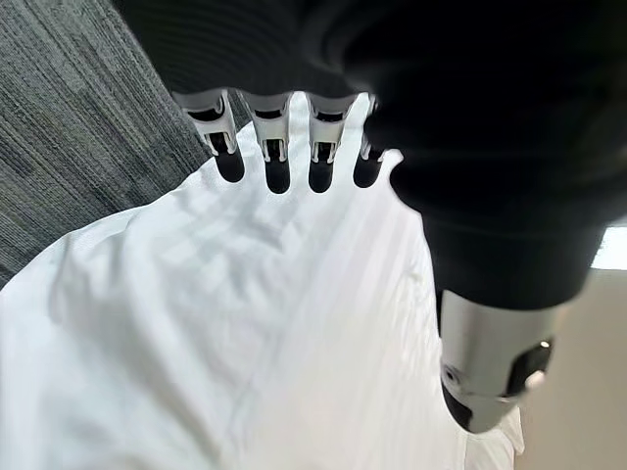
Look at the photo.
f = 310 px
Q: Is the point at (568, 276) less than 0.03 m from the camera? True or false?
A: false
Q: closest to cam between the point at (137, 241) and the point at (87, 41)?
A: point at (137, 241)
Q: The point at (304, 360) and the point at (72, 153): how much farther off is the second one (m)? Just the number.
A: 0.286
